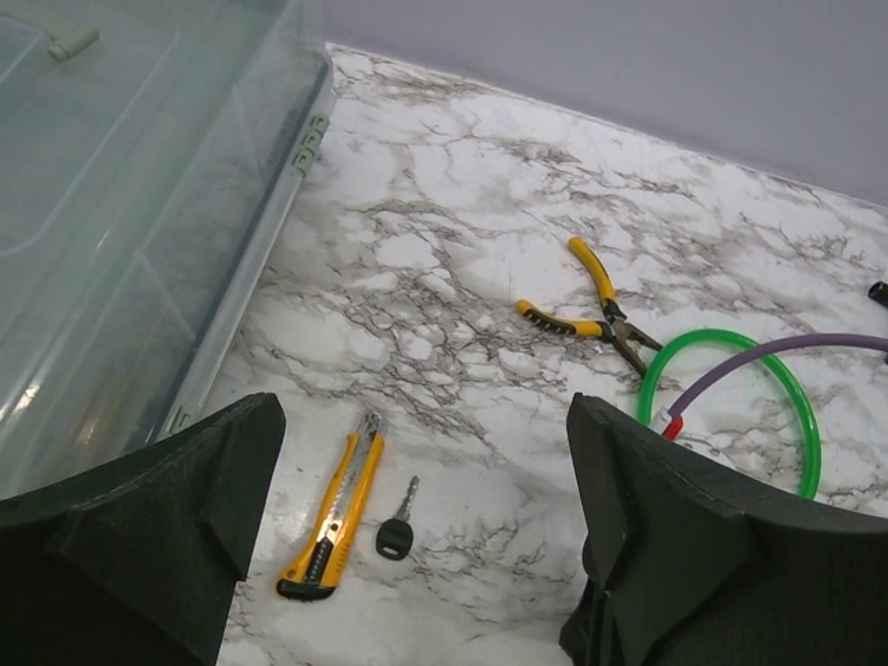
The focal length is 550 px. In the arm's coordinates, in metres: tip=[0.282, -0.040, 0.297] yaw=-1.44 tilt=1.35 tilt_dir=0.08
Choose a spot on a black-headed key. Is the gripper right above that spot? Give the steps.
Black-headed key: pixel (393, 534)
Where the gripper would land: (349, 535)
Gap right in the image ≈ 0.033 m
Gap up in the image ≈ 0.003 m
Image right, in the arm's axes = (cos(yaw), sin(yaw)) = (cos(-1.44), sin(-1.44)) = (0.130, -0.991)
Image up, in the arm's axes = (-sin(yaw), cos(yaw)) = (0.991, 0.130)
Move = gap right × image right + gap up × image up = 0.033 × (0.130, -0.991) + 0.003 × (0.991, 0.130) = (0.007, -0.032) m
Goal = tip + move = (0.282, -0.040) + (0.007, -0.032) = (0.289, -0.072) m
Distance to move = √(0.007² + (-0.032)²) = 0.033 m
Lined up (within 0.02 m)? 0.033 ≥ 0.02, so no
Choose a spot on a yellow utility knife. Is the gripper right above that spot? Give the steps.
Yellow utility knife: pixel (333, 516)
Where the gripper would land: (349, 535)
Gap right in the image ≈ -0.012 m
Gap up in the image ≈ 0.013 m
Image right, in the arm's axes = (cos(yaw), sin(yaw)) = (cos(-1.44), sin(-1.44)) = (0.130, -0.991)
Image up, in the arm's axes = (-sin(yaw), cos(yaw)) = (0.991, 0.130)
Move = gap right × image right + gap up × image up = -0.012 × (0.130, -0.991) + 0.013 × (0.991, 0.130) = (0.011, 0.014) m
Goal = tip + move = (0.282, -0.040) + (0.011, 0.014) = (0.293, -0.026) m
Distance to move = √(0.011² + 0.014²) = 0.018 m
Lined up (within 0.02 m)? 0.018 < 0.02, so yes
